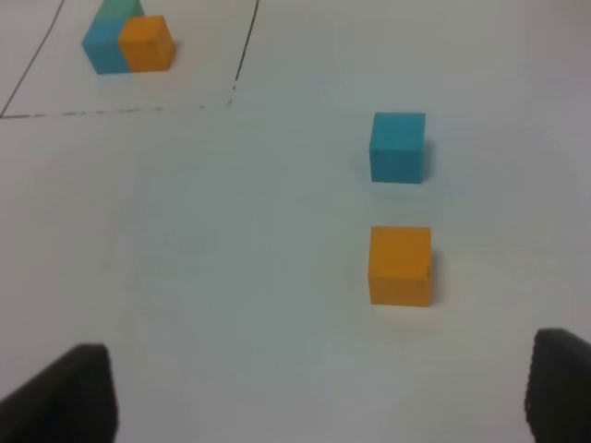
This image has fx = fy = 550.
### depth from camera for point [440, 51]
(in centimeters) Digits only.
51.5

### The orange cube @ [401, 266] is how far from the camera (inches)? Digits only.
13.9

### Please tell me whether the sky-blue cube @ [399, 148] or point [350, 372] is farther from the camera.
sky-blue cube @ [399, 148]

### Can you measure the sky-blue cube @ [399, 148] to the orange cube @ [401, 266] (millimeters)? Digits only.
99

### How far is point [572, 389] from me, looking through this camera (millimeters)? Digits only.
101

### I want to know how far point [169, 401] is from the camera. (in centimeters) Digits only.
35.5

